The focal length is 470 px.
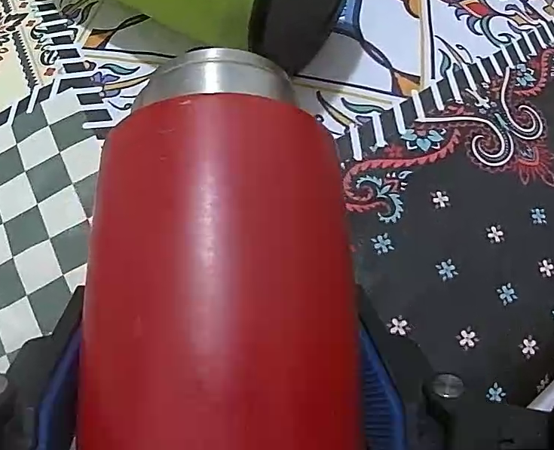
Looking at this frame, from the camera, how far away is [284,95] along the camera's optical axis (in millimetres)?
103

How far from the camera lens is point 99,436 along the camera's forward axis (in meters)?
0.071

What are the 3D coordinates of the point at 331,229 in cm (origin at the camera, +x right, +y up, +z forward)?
(1.1, -0.1, 9.4)

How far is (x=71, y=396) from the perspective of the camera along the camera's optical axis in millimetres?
82

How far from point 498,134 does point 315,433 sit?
133mm

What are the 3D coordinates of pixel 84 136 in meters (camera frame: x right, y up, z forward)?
(-0.070, 0.032, 0.156)

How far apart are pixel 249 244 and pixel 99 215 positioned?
0.034m

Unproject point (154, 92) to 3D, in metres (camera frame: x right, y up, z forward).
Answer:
(-0.028, 0.030, 0.099)

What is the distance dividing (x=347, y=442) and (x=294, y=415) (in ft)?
0.044

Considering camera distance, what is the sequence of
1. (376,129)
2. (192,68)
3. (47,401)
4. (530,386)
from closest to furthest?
(47,401)
(192,68)
(530,386)
(376,129)

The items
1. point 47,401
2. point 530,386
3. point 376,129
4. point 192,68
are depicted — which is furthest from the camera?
point 376,129

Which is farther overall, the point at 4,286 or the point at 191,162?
the point at 4,286

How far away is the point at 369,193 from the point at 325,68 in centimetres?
5.4

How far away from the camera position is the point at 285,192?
8.9cm

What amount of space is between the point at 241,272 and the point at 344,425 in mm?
34

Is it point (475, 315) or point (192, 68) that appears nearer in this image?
point (192, 68)

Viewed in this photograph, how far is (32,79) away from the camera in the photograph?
0.167 m

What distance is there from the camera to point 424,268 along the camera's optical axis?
0.138m

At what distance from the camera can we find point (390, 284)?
0.136 metres

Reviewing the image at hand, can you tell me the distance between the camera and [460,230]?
0.143 meters

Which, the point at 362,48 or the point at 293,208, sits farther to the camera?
the point at 362,48

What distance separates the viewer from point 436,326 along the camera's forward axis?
0.131 metres

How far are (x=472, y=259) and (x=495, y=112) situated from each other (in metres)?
0.063
